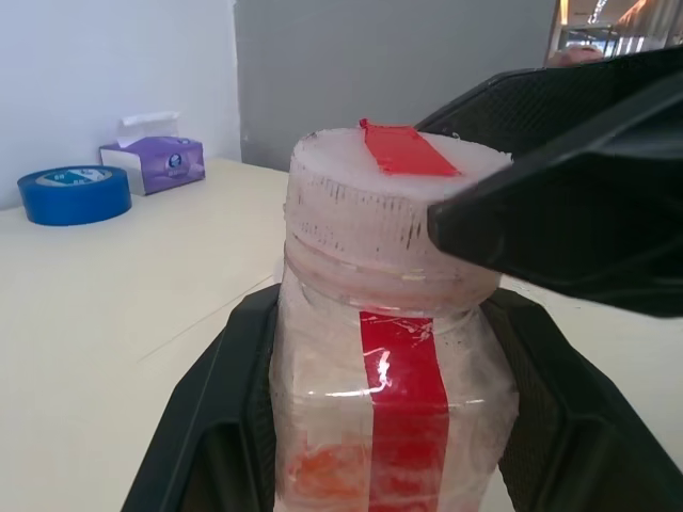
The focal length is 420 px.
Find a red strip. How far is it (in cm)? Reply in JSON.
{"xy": [399, 351], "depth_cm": 6.5}
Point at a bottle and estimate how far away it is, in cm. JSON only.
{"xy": [395, 394], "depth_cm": 6.0}
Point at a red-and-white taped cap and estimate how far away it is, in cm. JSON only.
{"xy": [359, 245], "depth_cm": 6.0}
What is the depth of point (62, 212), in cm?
48.4
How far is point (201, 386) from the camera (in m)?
0.063
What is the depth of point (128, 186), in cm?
55.2
